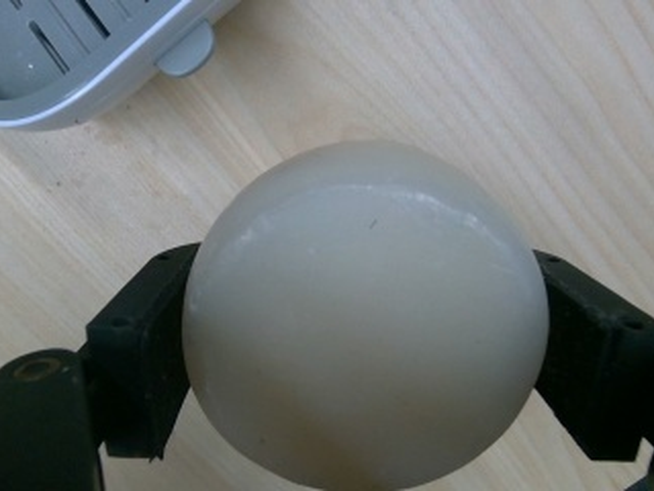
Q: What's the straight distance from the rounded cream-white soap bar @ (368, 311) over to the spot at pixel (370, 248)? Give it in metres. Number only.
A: 0.011
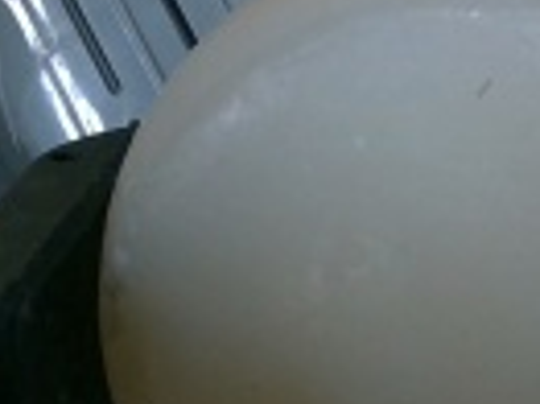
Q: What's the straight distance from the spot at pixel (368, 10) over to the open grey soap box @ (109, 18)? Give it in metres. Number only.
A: 0.127
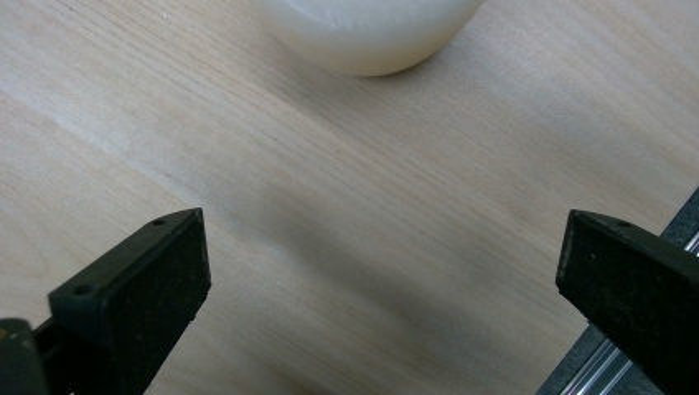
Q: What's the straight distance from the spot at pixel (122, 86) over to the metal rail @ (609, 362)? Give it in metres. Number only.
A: 0.187
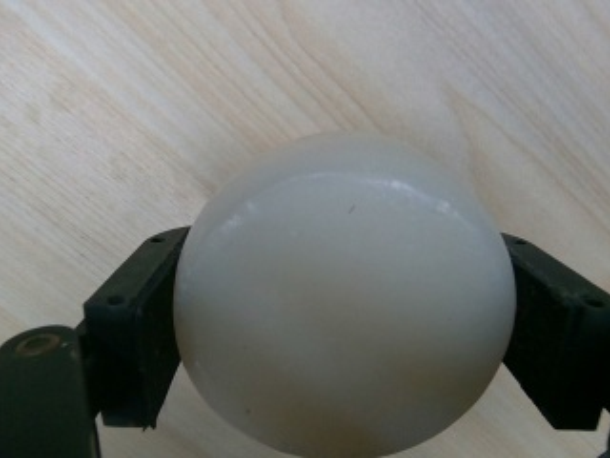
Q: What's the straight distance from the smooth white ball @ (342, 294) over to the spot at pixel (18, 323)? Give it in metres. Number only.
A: 0.131
